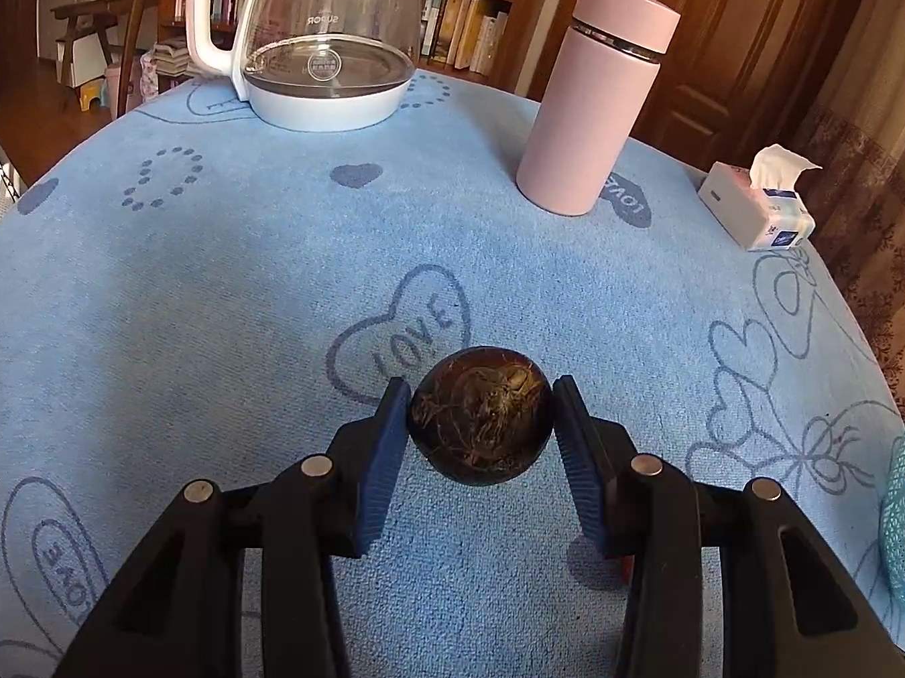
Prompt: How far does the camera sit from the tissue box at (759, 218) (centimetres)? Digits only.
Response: 31.9

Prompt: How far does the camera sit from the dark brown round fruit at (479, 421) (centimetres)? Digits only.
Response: 10.3

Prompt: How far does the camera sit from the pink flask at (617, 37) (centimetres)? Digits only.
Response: 19.6

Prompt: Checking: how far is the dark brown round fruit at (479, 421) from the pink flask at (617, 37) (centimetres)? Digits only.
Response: 21.3

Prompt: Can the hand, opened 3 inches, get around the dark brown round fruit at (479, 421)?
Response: yes

